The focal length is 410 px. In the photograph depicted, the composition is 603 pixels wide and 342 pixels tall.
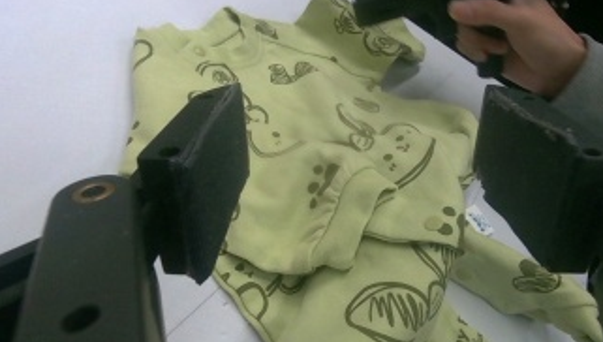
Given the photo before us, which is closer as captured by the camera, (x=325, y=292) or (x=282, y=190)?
(x=325, y=292)

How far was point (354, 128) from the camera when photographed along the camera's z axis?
30.2 centimetres

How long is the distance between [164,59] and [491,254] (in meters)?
0.260

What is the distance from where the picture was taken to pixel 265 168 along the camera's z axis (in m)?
0.266

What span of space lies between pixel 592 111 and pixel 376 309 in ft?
0.864

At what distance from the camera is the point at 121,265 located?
0.187 feet

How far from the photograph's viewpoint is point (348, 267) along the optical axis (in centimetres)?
20.2

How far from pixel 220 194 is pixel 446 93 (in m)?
0.396

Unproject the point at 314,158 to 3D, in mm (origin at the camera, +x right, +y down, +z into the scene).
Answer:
(9, -8, 265)

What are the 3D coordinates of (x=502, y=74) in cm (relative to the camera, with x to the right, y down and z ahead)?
(18.3, -8.8, 35.3)

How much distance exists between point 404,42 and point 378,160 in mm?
217

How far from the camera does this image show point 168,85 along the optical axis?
0.933 feet

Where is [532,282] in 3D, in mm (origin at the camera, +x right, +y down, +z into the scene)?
(143, 69, 243)

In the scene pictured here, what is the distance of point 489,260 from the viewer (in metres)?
0.248

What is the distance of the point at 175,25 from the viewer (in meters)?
0.346

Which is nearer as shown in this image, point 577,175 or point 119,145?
point 577,175

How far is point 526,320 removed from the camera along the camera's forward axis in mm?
266

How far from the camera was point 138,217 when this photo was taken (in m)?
0.069

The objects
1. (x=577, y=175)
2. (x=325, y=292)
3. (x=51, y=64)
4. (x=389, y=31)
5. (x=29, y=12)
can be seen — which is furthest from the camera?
(x=389, y=31)

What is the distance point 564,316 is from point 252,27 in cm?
32.5

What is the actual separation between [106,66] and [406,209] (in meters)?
0.223

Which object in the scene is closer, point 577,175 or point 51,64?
point 577,175

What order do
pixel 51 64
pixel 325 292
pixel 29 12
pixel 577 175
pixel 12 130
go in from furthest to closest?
pixel 29 12 → pixel 51 64 → pixel 12 130 → pixel 325 292 → pixel 577 175
